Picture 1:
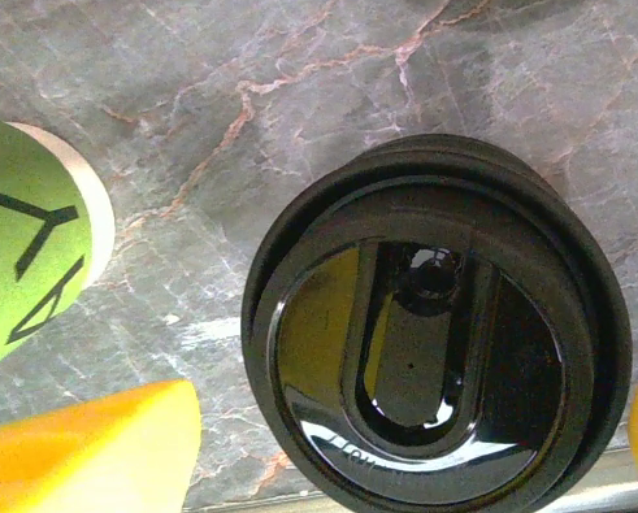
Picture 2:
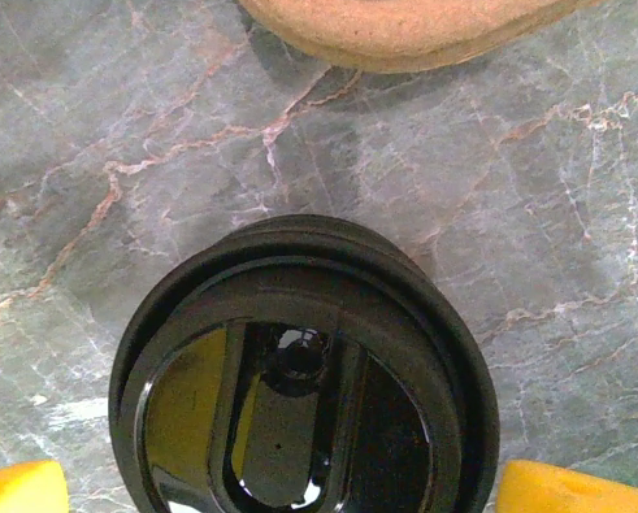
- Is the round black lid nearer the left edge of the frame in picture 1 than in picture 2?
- No.
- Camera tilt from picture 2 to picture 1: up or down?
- Down.
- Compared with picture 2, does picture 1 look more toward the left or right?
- Left.
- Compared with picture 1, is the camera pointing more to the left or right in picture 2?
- Right.
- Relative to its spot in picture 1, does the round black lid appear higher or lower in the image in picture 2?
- Lower.
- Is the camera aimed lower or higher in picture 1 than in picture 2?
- Lower.
